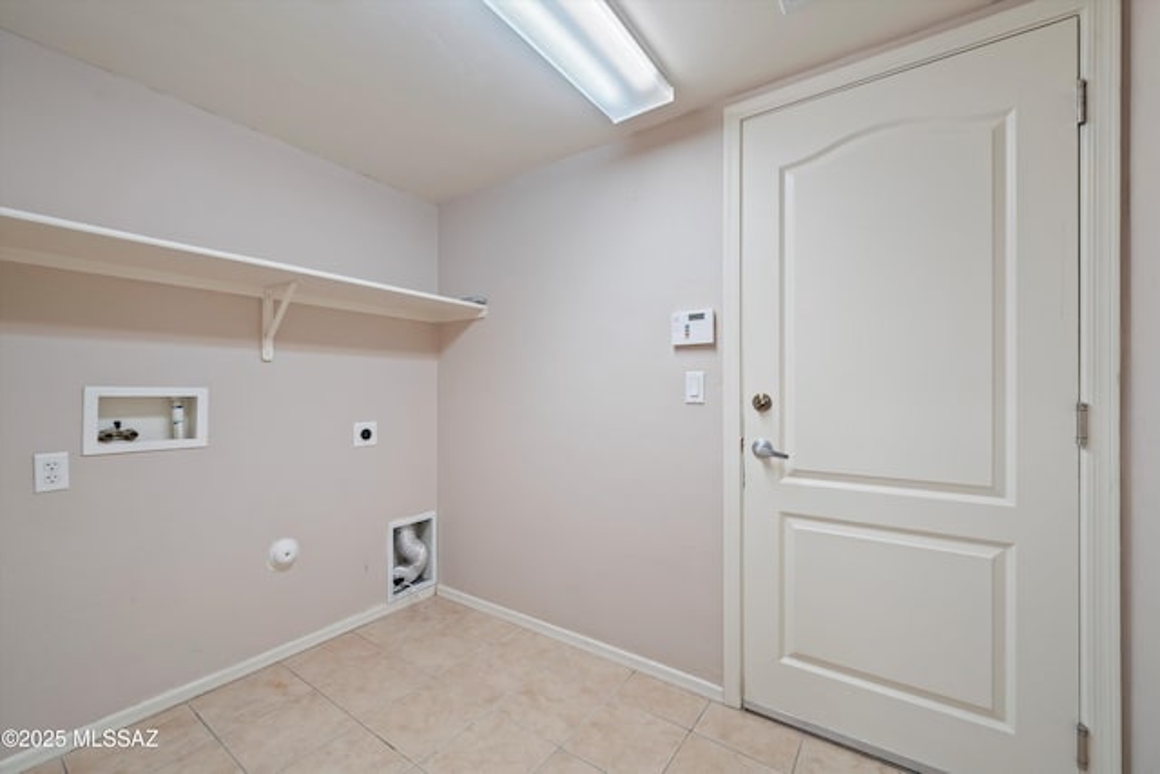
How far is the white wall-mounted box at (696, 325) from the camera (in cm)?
179.1
